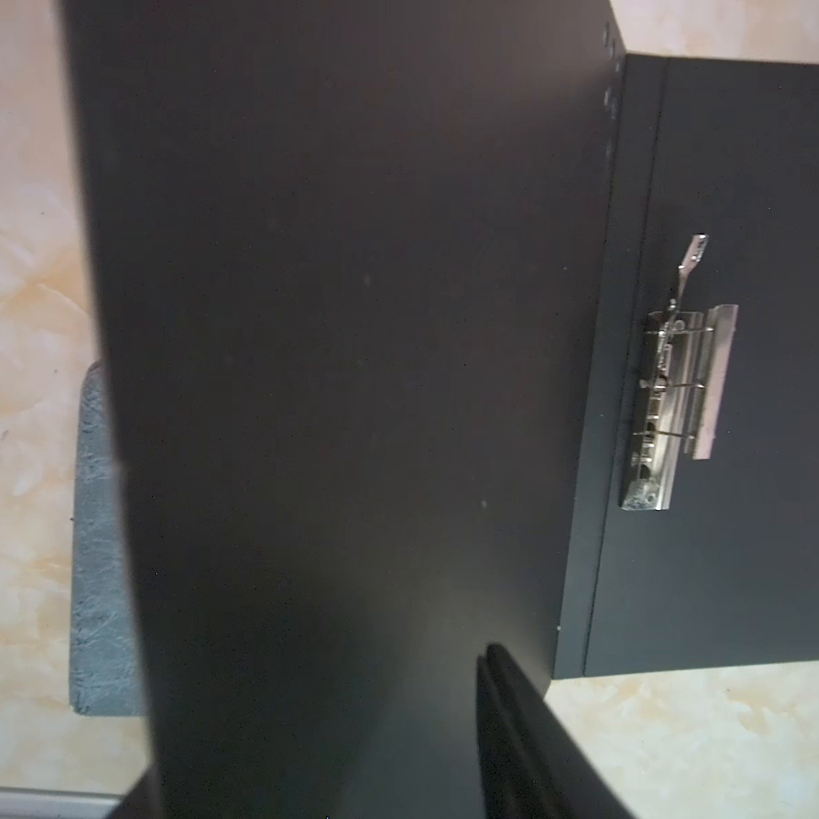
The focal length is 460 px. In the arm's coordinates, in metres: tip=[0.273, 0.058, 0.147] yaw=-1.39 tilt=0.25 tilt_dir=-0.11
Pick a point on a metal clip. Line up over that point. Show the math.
Metal clip: pixel (687, 339)
Going straight down, the gripper lands at: (342, 449)
Error right in the picture ≈ 0.174 m
Error up in the picture ≈ 0.052 m
Picture right, in the arm's axes = (cos(yaw), sin(yaw)) = (cos(-1.39), sin(-1.39)) = (0.180, -0.984)
Picture up, in the arm's axes = (-sin(yaw), cos(yaw)) = (0.984, 0.180)
Move = error right × picture right + error up × picture up = 0.174 × (0.180, -0.984) + 0.052 × (0.984, 0.180) = (0.082, -0.162) m
New position = tip + move = (0.273, 0.058) + (0.082, -0.162) = (0.355, -0.104) m
Length of the move = √(0.082² + (-0.162)²) = 0.182 m
Already lined up (within 0.02 m)? 0.182 ≥ 0.02, so no
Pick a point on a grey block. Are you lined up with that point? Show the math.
Grey block: pixel (105, 652)
Going straight down, the gripper lands at: (342, 449)
Error right in the picture ≈ -0.110 m
Error up in the picture ≈ -0.078 m
Picture right, in the arm's axes = (cos(yaw), sin(yaw)) = (cos(-1.39), sin(-1.39)) = (0.180, -0.984)
Picture up, in the arm's axes = (-sin(yaw), cos(yaw)) = (0.984, 0.180)
Move = error right × picture right + error up × picture up = -0.110 × (0.180, -0.984) + (-0.078) × (0.984, 0.180) = (-0.097, 0.094) m
New position = tip + move = (0.273, 0.058) + (-0.097, 0.094) = (0.176, 0.152) m
Length of the move = √((-0.097)² + 0.094²) = 0.135 m
Lined up (within 0.02 m)? 0.135 ≥ 0.02, so no
